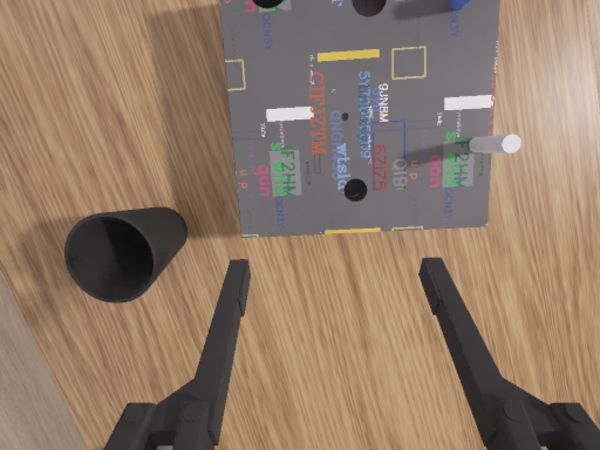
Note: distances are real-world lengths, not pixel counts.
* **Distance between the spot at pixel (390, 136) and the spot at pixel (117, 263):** 26 cm
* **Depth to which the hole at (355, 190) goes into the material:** 4 cm
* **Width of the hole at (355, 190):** 2 cm
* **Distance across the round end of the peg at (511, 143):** 1 cm
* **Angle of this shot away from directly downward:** 12°
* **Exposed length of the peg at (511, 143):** 5 cm
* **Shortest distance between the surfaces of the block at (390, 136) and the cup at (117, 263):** 6 cm
